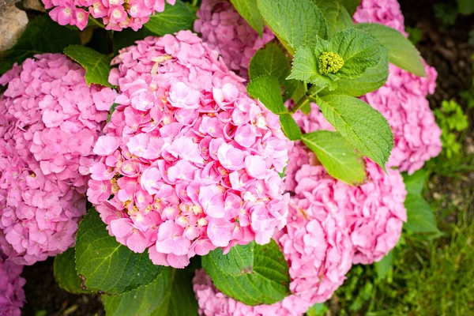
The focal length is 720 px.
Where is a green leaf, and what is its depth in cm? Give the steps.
Location: (252, 275)
Edge pixels: (202, 265), (289, 280)
Span in pixels = √((289 − 202)² + (280 − 265)²) = 88 px
Physical span ≈ 8.0 cm
Distance from the camera = focal length × physical span / span in pixels = 720 × 8.0 / 88 = 65.5 cm
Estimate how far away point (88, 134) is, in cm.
60.3
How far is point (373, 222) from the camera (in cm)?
68.4
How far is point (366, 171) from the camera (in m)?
0.69
